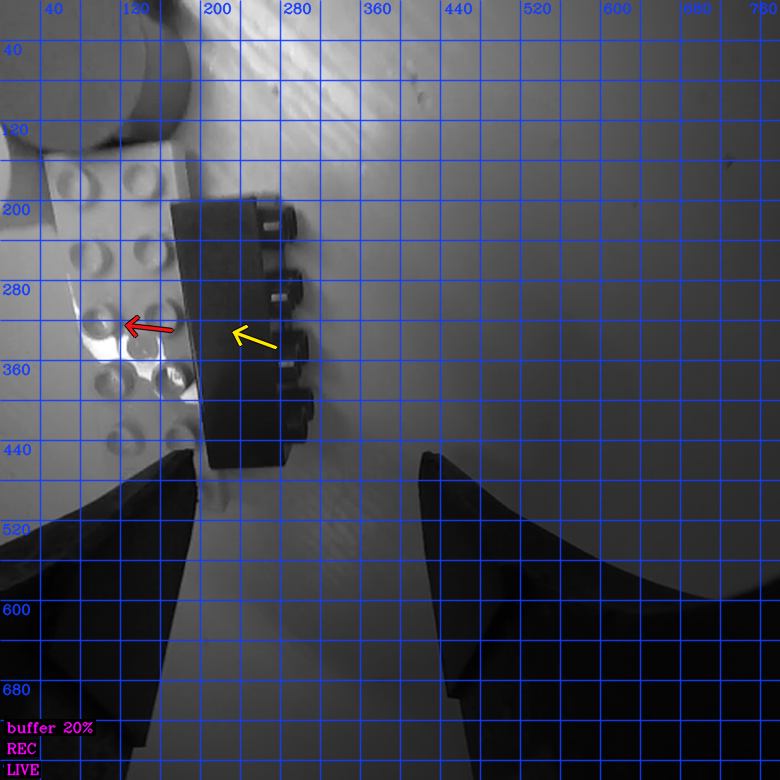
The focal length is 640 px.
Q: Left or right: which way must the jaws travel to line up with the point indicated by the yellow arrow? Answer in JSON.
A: {"answer": "left"}
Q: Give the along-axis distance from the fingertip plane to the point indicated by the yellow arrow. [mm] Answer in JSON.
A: {"answer_mm": 21}
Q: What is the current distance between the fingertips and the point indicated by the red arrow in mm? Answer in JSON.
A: {"answer_mm": 56}
